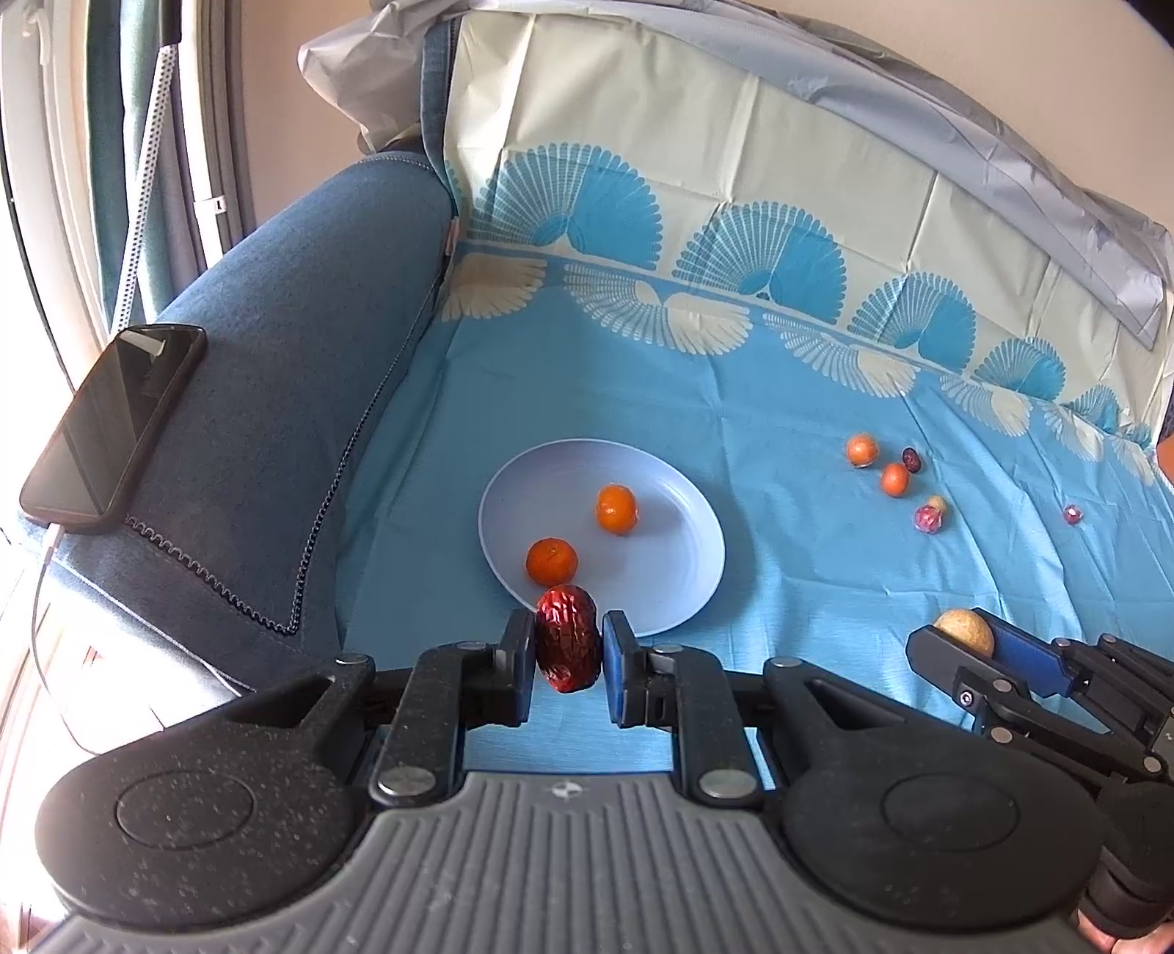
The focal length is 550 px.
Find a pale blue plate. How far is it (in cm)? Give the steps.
Pixel: (662, 571)
Endpoints: (481, 501), (723, 565)
Apparent size = √((723 − 481)² + (565 − 501)²) = 250 px
Actual size ≈ 20.0 cm
Depth = focal length × actual size / apparent size = 550 × 20.0 / 250 = 44.0 cm
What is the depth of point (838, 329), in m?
0.766
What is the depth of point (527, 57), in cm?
54.8
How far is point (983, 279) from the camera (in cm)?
67.8
